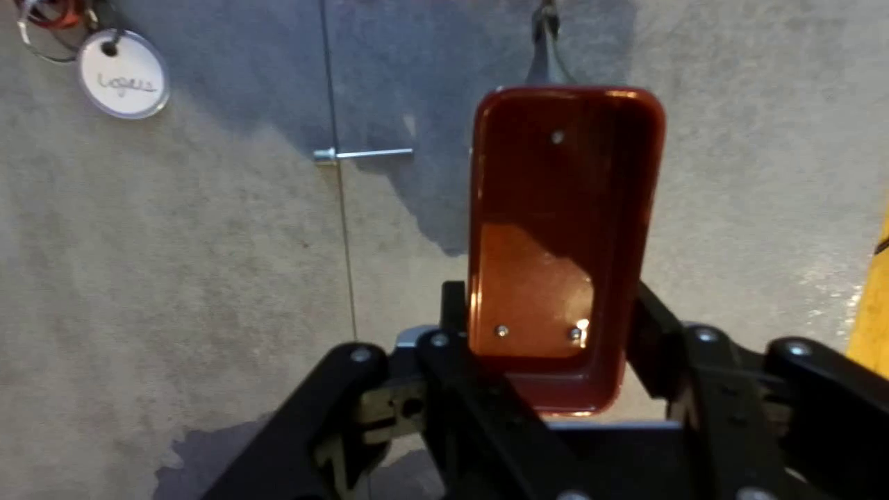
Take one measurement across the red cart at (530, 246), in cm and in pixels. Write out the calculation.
Actual size ≈ 4.8 cm
Edges: (469, 242), (643, 255)
Size in the image = √((643 - 469)² + (255 - 242)²) = 174 px
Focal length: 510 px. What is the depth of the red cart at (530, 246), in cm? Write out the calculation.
Distance from the camera = focal length × actual size / size in the image = 510 × 4.8 / 174 = 14.1 cm
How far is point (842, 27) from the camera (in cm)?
18.4
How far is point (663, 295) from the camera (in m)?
0.223
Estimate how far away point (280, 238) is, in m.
0.219
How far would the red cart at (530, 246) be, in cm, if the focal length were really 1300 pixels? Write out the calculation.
Distance from the camera = focal length × actual size / size in the image = 1300 × 4.8 / 174 = 35.9 cm
